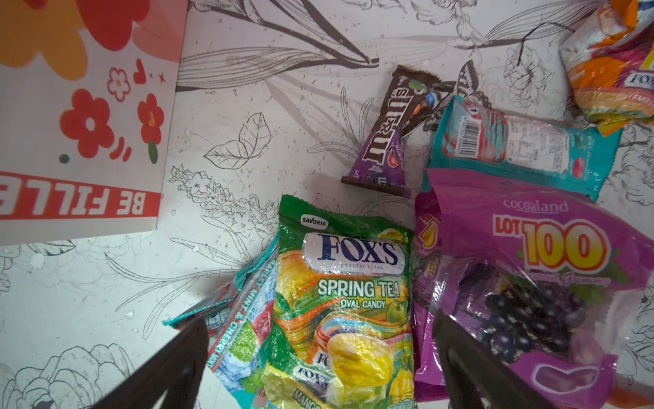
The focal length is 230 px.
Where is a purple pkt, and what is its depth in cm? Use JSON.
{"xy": [378, 169], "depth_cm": 20.1}
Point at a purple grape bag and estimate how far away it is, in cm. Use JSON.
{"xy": [532, 266], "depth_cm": 14.6}
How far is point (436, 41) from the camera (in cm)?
24.5
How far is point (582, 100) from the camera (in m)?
0.234
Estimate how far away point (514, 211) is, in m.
0.155
